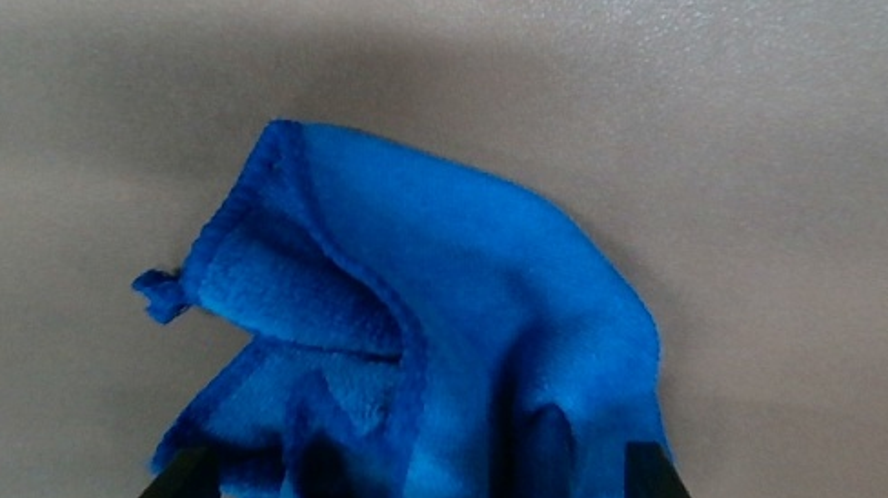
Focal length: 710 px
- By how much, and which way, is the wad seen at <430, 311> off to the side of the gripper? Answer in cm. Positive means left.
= -0.3
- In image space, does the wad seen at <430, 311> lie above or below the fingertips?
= above
